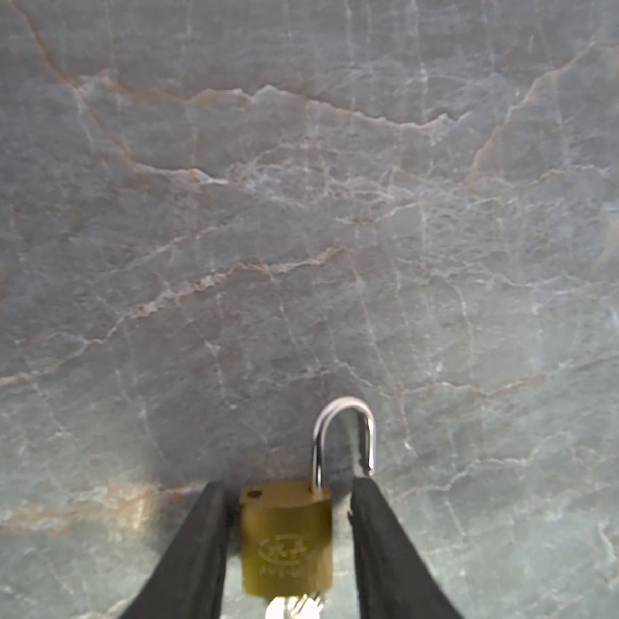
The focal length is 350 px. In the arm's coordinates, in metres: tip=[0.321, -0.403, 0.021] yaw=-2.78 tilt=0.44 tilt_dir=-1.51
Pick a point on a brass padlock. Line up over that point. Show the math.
Brass padlock: pixel (285, 517)
Where the gripper would land: (280, 506)
Gap right in the image ≈ 0.000 m
Gap up in the image ≈ 0.000 m
Image right, in the arm's axes = (cos(yaw), sin(yaw)) = (cos(-2.78), sin(-2.78)) = (-0.935, -0.354)
Image up, in the arm's axes = (-sin(yaw), cos(yaw)) = (0.354, -0.935)
Move = gap right × image right + gap up × image up = 0.000 × (-0.935, -0.354) + 0.000 × (0.354, -0.935) = (0.000, 0.000) m
New position = tip + move = (0.321, -0.403) + (0.000, 0.000) = (0.321, -0.403) m
Length of the move = √(0.000² + 0.000²) = 0.000 m
Lined up before moving (within 0.02 m)? 0.000 < 0.02, so yes
